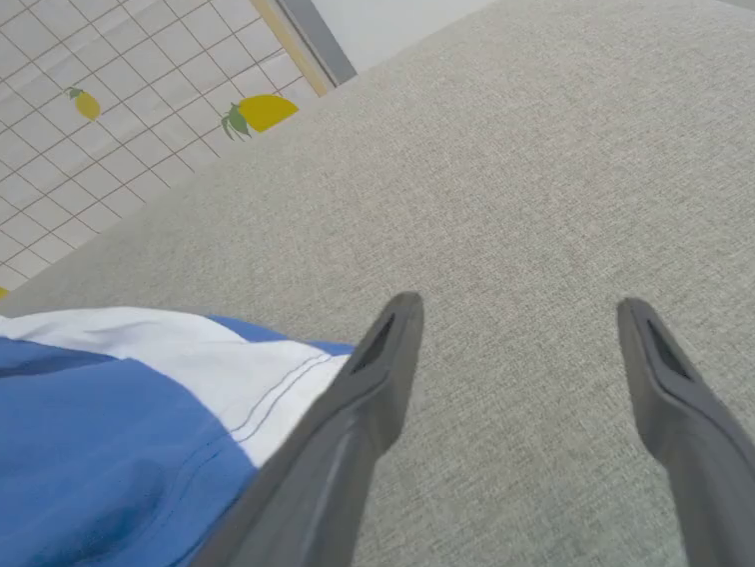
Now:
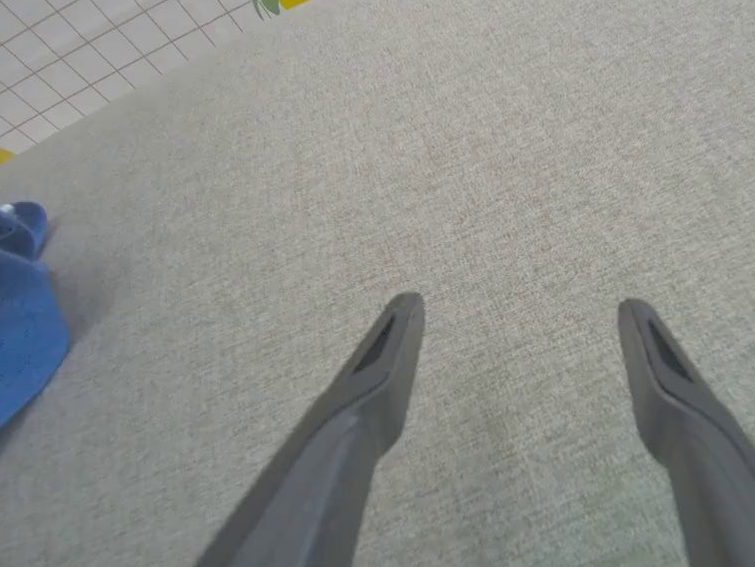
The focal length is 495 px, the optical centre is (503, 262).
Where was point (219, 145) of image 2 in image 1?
[185, 269]
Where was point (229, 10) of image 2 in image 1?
[201, 135]
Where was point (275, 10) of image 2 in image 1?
[244, 131]
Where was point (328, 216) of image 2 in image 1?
[274, 321]
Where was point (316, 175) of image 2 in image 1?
[264, 287]
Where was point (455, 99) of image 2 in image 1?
[376, 211]
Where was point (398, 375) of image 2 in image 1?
on the gripper
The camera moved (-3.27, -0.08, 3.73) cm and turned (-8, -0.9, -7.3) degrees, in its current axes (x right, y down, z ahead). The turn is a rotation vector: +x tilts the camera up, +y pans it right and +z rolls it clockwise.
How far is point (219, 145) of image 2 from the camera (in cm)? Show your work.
In image 1: (185, 269)
Lens distortion: small
Without the rotation = (185, 269) rotated by (8, 0.9, 7.3) degrees = (198, 160)
Shift in x = 198 − 219 = -21 px
Pixels from centre = 198 − 503 = -305 px
Depth = (focal length × move right − pixels from centre × move ahead) / shift = (495 × (-3.27) − (-305) × 3.73) / (-21) = (-1618.65 − (-1137.65)) / (-21) = -481 / (-21) = 22.9 cm
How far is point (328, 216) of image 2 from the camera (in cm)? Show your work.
In image 1: (274, 321)
Lens distortion: small
Without the rotation = (274, 321) rotated by (8, 0.9, 7.3) degrees = (283, 223)
Shift in x = 283 − 328 = -45 px
Pixels from centre = 283 − 503 = -220 px
Depth = (focal length × move right − pixels from centre × move ahead) / shift = (495 × (-3.27) − (-220) × 3.73) / (-45) = (-1618.65 − (-820.6)) / (-45) = -798.05 / (-45) = 17.7 cm
